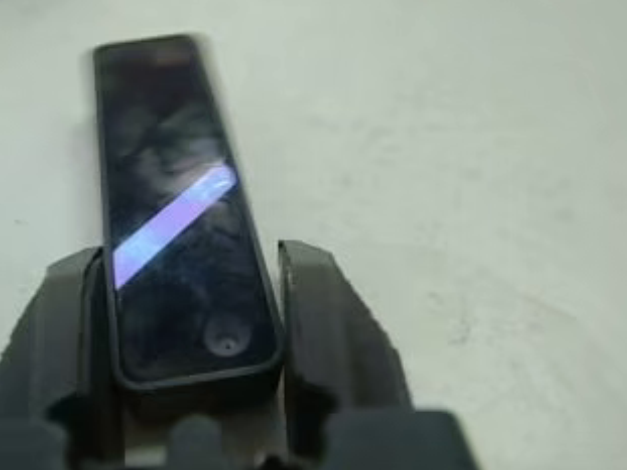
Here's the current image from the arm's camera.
distance from camera to the point at (619, 356)? Reply in plain English. -> The photo places the point at (619, 356) at a depth of 116 mm.
Compare the depth of the point at (81, 243) and the point at (27, 29). Which is farther? Reply in plain English. -> Ranking the point at (81, 243) and the point at (27, 29) by depth, the farther comes out as the point at (27, 29).
Which sits further from the lens, the point at (242, 158) or the point at (240, 39)? Reply in plain English. -> Of the point at (240, 39) and the point at (242, 158), the one sitting further away is the point at (240, 39).
What's the camera depth reading for the point at (515, 392)? Reply in plain English. -> The point at (515, 392) appears at a camera distance of 109 mm.
distance from camera to the point at (412, 43)? Reply in plain English. -> The point at (412, 43) has a depth from the camera of 170 mm.
Measure how far the point at (240, 39) and the point at (412, 43) are from each other. Reply in plain English. -> The direct distance between the point at (240, 39) and the point at (412, 43) works out to 46 mm.
